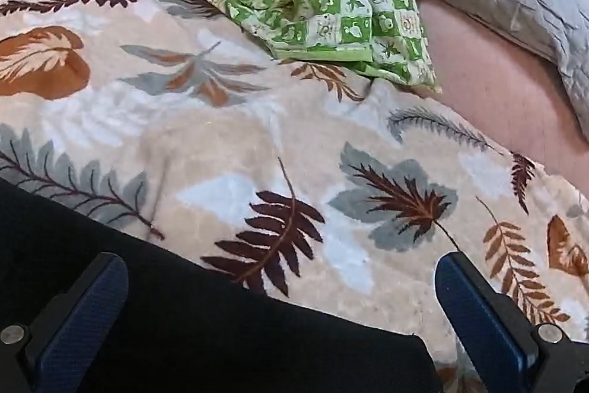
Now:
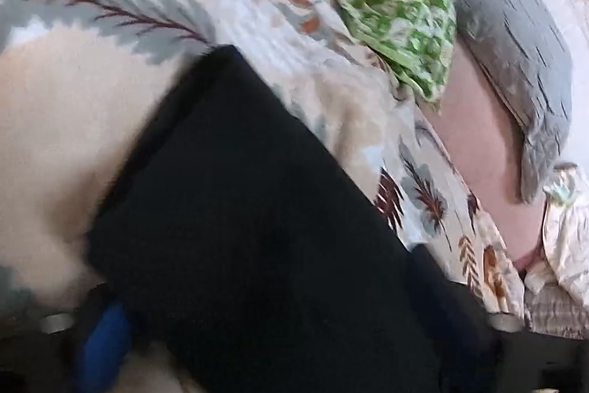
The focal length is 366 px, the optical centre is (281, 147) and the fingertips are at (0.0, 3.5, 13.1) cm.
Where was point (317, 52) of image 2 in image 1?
[162, 107]
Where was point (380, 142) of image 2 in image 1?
[212, 175]
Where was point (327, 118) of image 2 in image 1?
[148, 173]
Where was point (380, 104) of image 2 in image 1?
[228, 131]
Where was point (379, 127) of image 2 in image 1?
[210, 161]
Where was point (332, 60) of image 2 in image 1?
[172, 109]
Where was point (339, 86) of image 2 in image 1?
[158, 136]
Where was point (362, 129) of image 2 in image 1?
[179, 172]
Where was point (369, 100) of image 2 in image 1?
[194, 135]
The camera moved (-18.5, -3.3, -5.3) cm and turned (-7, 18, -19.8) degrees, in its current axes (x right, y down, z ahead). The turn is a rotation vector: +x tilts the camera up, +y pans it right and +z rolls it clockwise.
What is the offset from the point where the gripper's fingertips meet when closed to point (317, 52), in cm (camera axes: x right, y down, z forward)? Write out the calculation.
Match in image 1: (162, 107)
Lens distortion: small
Corrected for the turn = (162, 107) rotated by (7, -18, 19.8) degrees = (46, -18)
Parallax in x = 46 - 317 = -271 px
Pixels from centre = 46 - 281 = -235 px
Depth = (focal length * move right - pixels from centre * move ahead) / parallax = (366 * (-18.5) - (-235) * (-5.3)) / (-271) = (-6771 - 1245.5) / (-271) = -8016.5 / (-271) = 29.6 cm
Right of the camera ≈ 3.0 cm
Down from the camera ≈ -7.9 cm
From the fingertips = (right, down, depth) - fingertips = (3.0, -7.9, 29.6) - (0.0, 3.5, 13.1) = (3.0, -11.4, 16.5) cm
Is that point where the fingertips would close? no
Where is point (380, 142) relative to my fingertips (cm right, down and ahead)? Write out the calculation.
Match in image 1: (212, 175)
Lens distortion: small
Corrected for the turn = (212, 175) rotated by (7, -18, 19.8) degrees = (85, 82)
Parallax in x = 85 - 380 = -295 px
Pixels from centre = 85 - 281 = -196 px
Depth = (focal length * move right - pixels from centre * move ahead) / parallax = (366 * (-18.5) - (-196) * (-5.3)) / (-295) = (-6771 - 1038.8) / (-295) = -7809.8 / (-295) = 26.5 cm
Right of the camera ≈ 7.4 cm
Down from the camera ≈ -0.4 cm
From the fingertips = (right, down, depth) - fingertips = (7.4, -0.4, 26.5) - (0.0, 3.5, 13.1) = (7.4, -3.9, 13.4) cm
Is that point where the fingertips would close? no
